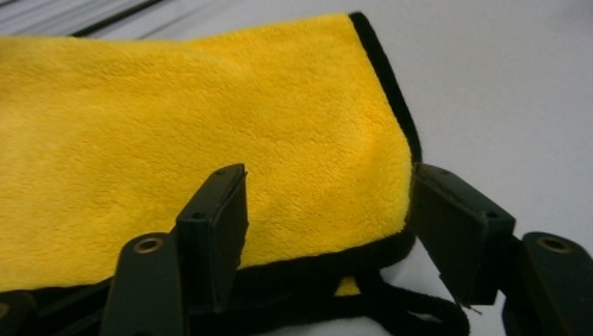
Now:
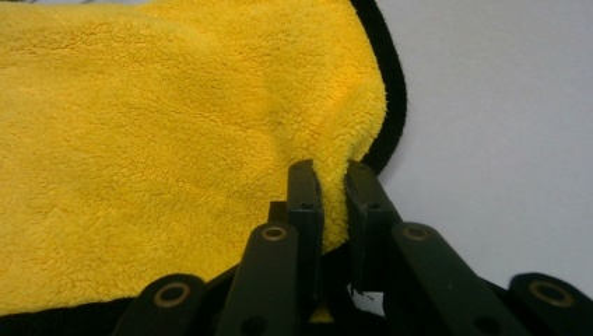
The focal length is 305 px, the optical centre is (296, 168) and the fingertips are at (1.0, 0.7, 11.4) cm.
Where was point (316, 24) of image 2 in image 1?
[336, 66]
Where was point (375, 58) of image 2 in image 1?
[384, 93]
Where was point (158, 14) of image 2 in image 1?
[202, 49]
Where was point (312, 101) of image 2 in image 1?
[338, 127]
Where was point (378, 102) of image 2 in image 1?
[395, 130]
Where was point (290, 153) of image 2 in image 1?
[317, 161]
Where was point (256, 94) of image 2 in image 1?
[285, 113]
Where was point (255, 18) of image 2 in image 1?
[283, 54]
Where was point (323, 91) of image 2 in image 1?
[346, 117]
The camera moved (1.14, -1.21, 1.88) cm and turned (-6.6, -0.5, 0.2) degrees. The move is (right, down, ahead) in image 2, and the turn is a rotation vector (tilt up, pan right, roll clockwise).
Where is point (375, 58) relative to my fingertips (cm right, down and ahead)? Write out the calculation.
In image 1: (384, 93)
Lens distortion: small
With the camera's turn undone = (384, 93) rotated by (6.6, 0.5, -0.2) degrees = (390, 54)
Parallax in x = 390 − 375 = 15 px
Pixels from centre = 390 − 296 = 94 px
Depth = (focal length × move right − pixels from centre × move ahead) ÷ parallax = (305 × 1.14 − 94 × 1.88) ÷ 15 = (347.7 − 176.72) ÷ 15 = 170.98 ÷ 15 = 11.4 cm
Right of the camera = (x − centre x) × depth ÷ focal length = (375 − 296) × 11.4 ÷ 305 = 3.0 cm
Down from the camera = (y − centre y) × depth ÷ focal length = (58 − 168) × 11.4 ÷ 305 = -4.1 cm
Offset = (right, down, depth) − fingertips = (3.0, -4.1, 11.4) − (1.0, 0.7, 11.4) = (2.0, -4.8, 0.0) cm
If I closed now, would that point be between the fingertips? no
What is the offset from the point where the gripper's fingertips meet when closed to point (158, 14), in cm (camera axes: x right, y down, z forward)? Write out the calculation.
In image 1: (202, 49)
Lens distortion: small
With the camera's turn undone = (202, 49) rotated by (6.6, 0.5, -0.2) degrees = (199, 7)
Parallax in x = 199 − 158 = 41 px
Pixels from centre = 199 − 296 = -97 px
Depth = (focal length × move right − pixels from centre × move ahead) ÷ parallax = (305 × 1.14 − (-97) × 1.88) ÷ 41 = (347.7 − (-182.36)) ÷ 41 = 530.06 ÷ 41 = 12.9 cm
Right of the camera = (x − centre x) × depth ÷ focal length = (158 − 296) × 12.9 ÷ 305 = -5.8 cm
Down from the camera = (y − centre y) × depth ÷ focal length = (14 − 168) × 12.9 ÷ 305 = -6.5 cm
Offset = (right, down, depth) − fingertips = (-5.8, -6.5, 12.9) − (1.0, 0.7, 11.4) = (-6.8, -7.2, 1.5) cm
If I closed now, would that point be between the fingertips? no
